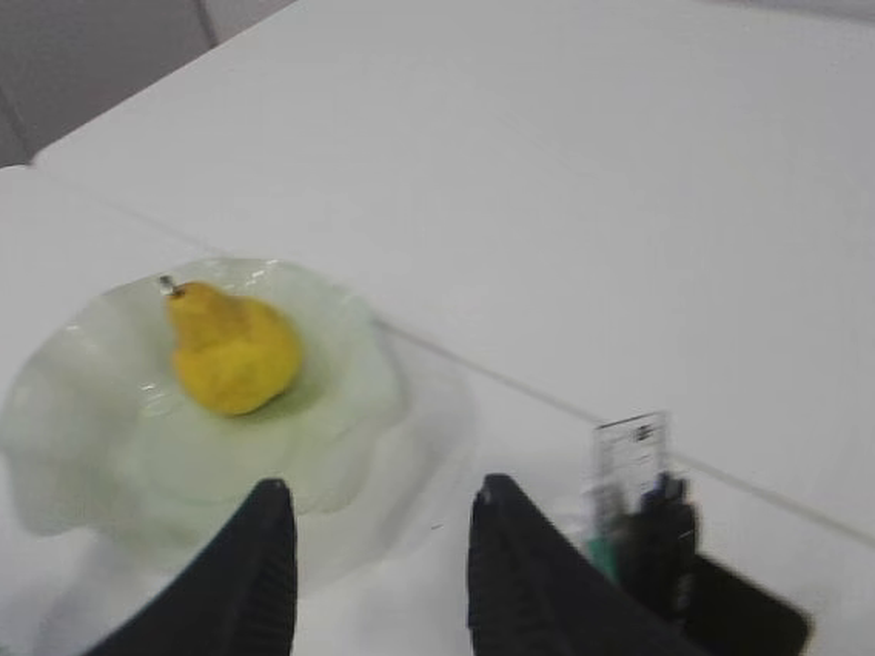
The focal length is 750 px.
Horizontal centring requires the black pen holder at (x=727, y=622) to move toward the left.
Sliding the black pen holder at (x=727, y=622) over to the pale green plate at (x=91, y=462) would move it in the image in this vertical direction: up.
Sliding the yellow pear over to the pale green plate at (x=91, y=462) would move it in the image in this vertical direction: down.
On the horizontal axis of the image, the gripper is positioned relative to the pale green plate at (x=91, y=462) on the right.
from the camera's view, the yellow pear is, relative to the black pen holder at (x=727, y=622), on the left.
toward the black pen holder at (x=727, y=622), the camera-relative depth direction for the pale green plate at (x=91, y=462): closer
